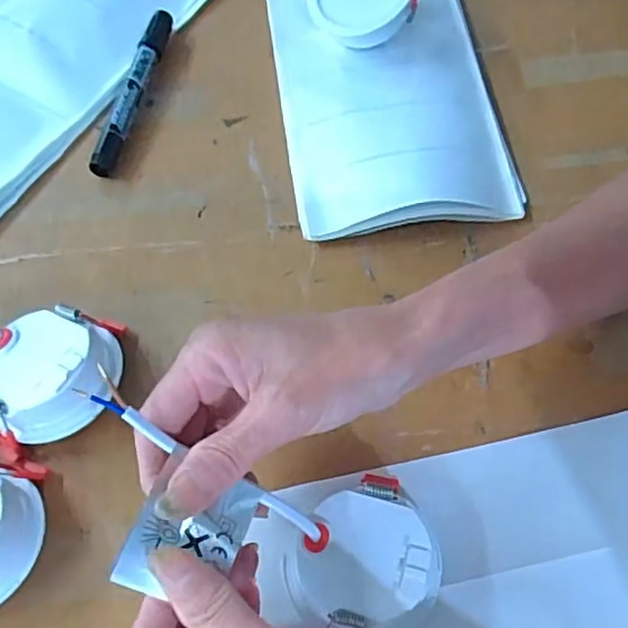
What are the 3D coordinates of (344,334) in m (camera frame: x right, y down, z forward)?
(0.012, 0.009, 0.261)

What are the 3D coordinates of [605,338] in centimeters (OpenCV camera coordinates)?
(16.0, 1.5, 36.5)

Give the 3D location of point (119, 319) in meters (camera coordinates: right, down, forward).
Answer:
(-0.107, 0.005, 0.379)

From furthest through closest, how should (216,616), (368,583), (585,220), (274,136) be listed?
(274,136) → (585,220) → (368,583) → (216,616)

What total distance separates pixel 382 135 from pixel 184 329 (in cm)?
16.8

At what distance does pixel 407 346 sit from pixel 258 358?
2.31 inches

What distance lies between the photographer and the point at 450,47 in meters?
0.478

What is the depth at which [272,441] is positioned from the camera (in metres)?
0.250

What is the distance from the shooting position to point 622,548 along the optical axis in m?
0.300

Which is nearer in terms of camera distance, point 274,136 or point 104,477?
point 104,477

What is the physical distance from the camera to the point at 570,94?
0.465m

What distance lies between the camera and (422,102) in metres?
0.442

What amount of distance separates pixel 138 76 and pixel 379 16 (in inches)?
6.25

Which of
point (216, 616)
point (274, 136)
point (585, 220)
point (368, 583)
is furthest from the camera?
point (274, 136)

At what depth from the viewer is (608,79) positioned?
469 millimetres

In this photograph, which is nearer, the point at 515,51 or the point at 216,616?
the point at 216,616

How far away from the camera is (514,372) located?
36.1 centimetres

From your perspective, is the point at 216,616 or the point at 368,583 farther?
the point at 368,583

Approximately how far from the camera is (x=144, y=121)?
0.463 m

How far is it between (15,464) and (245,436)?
151 millimetres

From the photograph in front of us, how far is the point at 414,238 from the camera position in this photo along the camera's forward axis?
404 millimetres

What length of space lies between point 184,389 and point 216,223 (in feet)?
0.576

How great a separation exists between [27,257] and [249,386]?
0.211m
